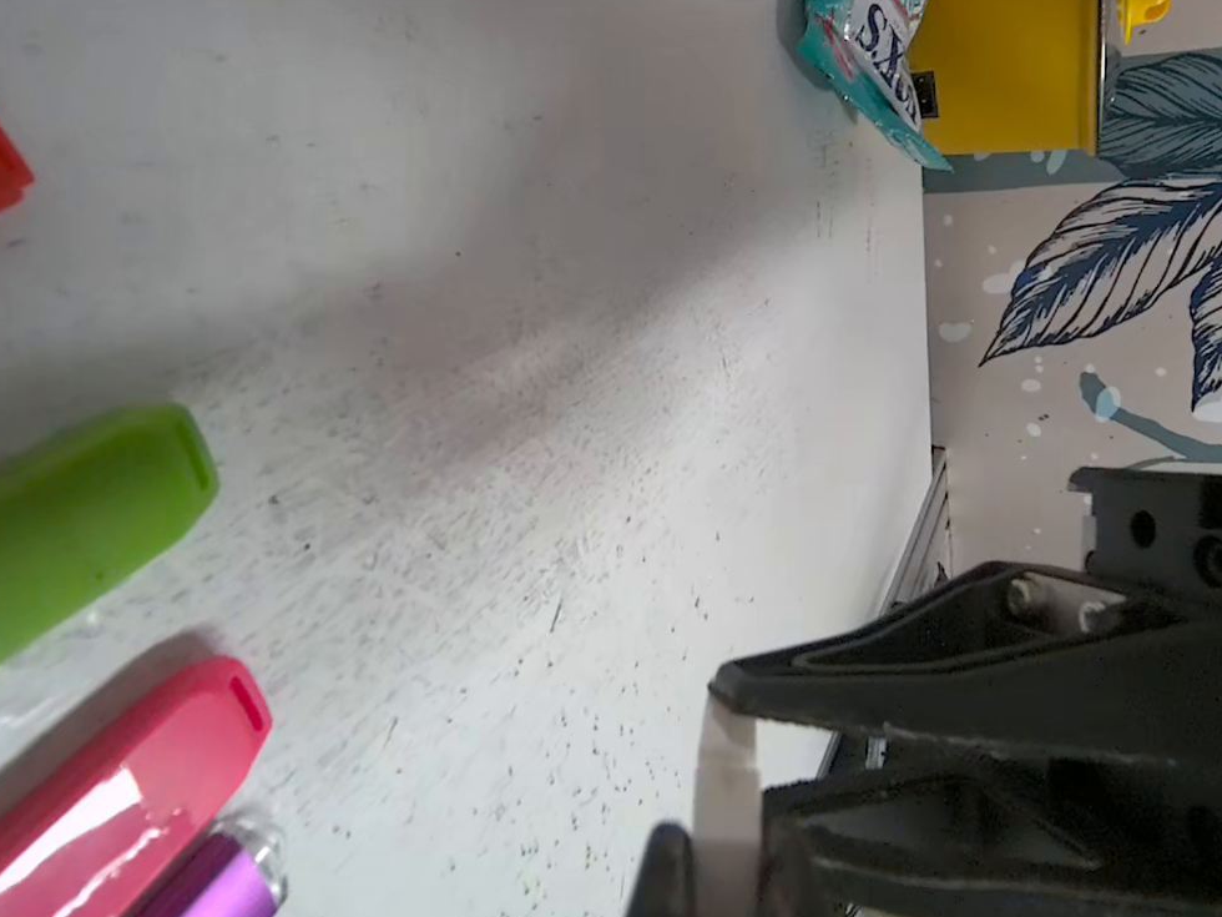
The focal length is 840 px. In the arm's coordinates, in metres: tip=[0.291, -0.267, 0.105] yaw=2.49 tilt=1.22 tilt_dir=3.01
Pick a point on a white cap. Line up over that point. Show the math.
White cap: at (725, 812)
Where the gripper would land: (226, 743)
Error right in the image: about -0.002 m
Error up in the image: about 0.006 m (measured parallel to the ground, though from here the point appears below the landing spot)
Image right, in the arm's axes = (cos(yaw), sin(yaw)) = (cos(2.49), sin(2.49)) = (-0.795, 0.606)
Image up, in the arm's axes = (-sin(yaw), cos(yaw)) = (-0.606, -0.795)
Move = error right * image right + error up * image up = -0.002 * (-0.795, 0.606) + 0.006 * (-0.606, -0.795) = (-0.002, -0.006) m
New position = tip + move = (0.291, -0.267) + (-0.002, -0.006) = (0.289, -0.273) m
Distance to move = sqrt((-0.002)^2 + (-0.006)^2) = 0.006 m
Lined up before the move (within 0.02 m)? 0.006 < 0.02, so yes
